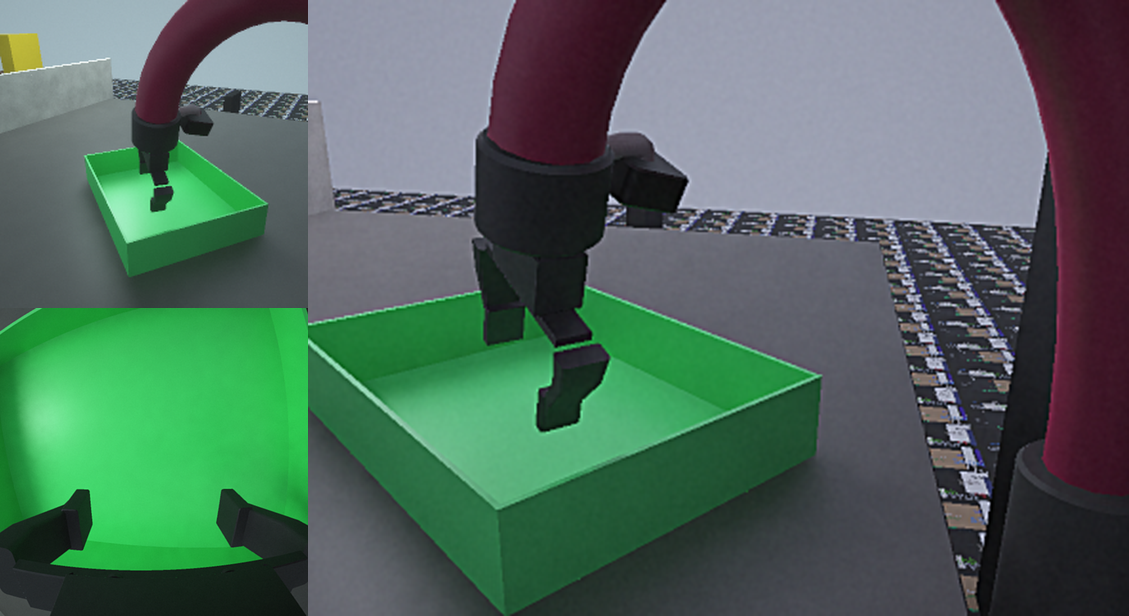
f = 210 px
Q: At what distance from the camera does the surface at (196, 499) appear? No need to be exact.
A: The photo places the surface at (196, 499) at a depth of 183 millimeters.
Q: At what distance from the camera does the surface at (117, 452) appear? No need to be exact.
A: The photo places the surface at (117, 452) at a depth of 191 millimeters.
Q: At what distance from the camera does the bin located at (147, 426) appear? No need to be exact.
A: The photo places the bin located at (147, 426) at a depth of 179 millimeters.
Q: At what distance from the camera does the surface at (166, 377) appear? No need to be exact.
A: The photo places the surface at (166, 377) at a depth of 165 millimeters.
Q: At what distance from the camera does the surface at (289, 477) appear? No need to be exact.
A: The photo places the surface at (289, 477) at a depth of 155 millimeters.
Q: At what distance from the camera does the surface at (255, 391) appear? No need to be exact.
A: The photo places the surface at (255, 391) at a depth of 151 millimeters.
